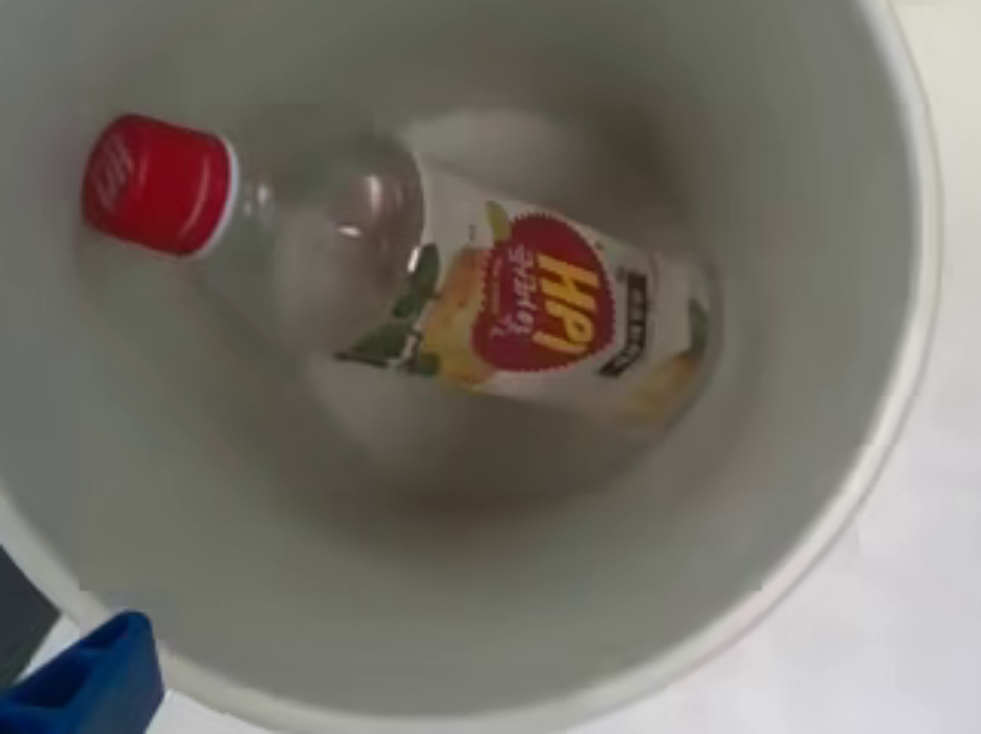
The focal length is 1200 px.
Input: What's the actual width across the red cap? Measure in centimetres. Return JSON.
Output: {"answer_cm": 3.4}
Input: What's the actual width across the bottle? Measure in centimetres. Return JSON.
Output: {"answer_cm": 5.8}
